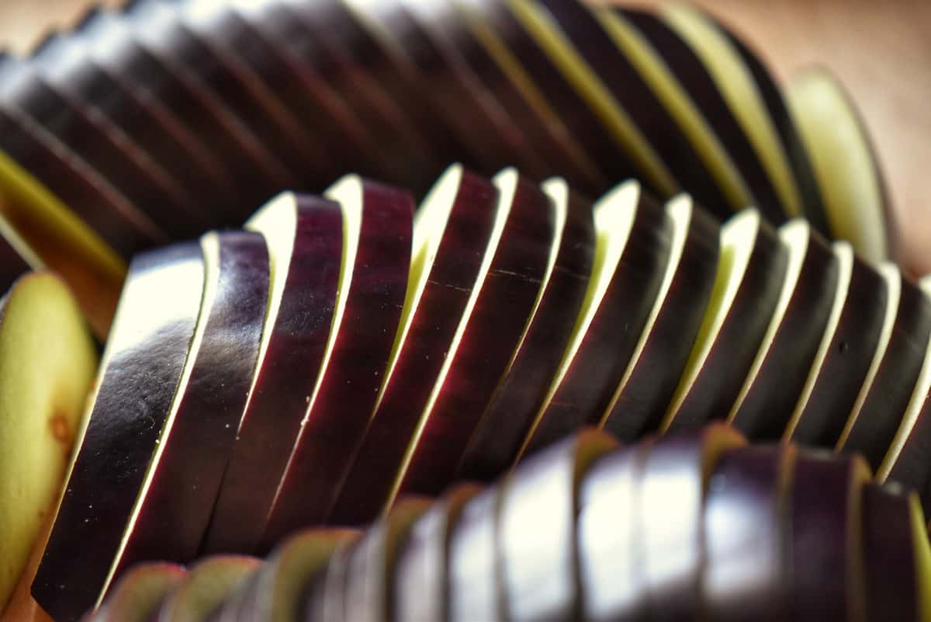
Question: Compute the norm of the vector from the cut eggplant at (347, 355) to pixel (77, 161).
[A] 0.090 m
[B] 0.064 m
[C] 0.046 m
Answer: [A]

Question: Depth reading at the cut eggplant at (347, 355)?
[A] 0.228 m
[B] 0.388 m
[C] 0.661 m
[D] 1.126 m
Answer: [A]

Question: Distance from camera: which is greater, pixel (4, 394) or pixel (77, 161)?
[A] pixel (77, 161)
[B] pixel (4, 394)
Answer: [A]

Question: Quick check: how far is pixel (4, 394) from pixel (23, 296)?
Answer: 0.018 m

